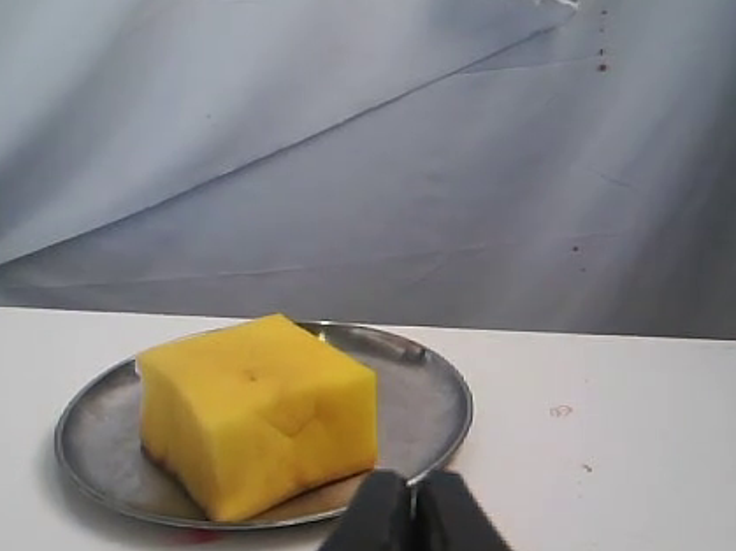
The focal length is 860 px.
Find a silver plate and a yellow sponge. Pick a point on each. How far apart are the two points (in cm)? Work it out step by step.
Silver plate: pixel (424, 393), depth ≈ 58.9 cm
Yellow sponge: pixel (255, 411), depth ≈ 46.4 cm
Gap in the image plane ≈ 9.4 cm
Depth gap = 58.9 − 46.4 = 12.5 cm
Total distance = √(gap in the image plane² + depth gap²) = √(9.4² + 12.5²) = 15.6 cm
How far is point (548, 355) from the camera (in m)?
0.673
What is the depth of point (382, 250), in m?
1.232
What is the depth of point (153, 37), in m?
1.109
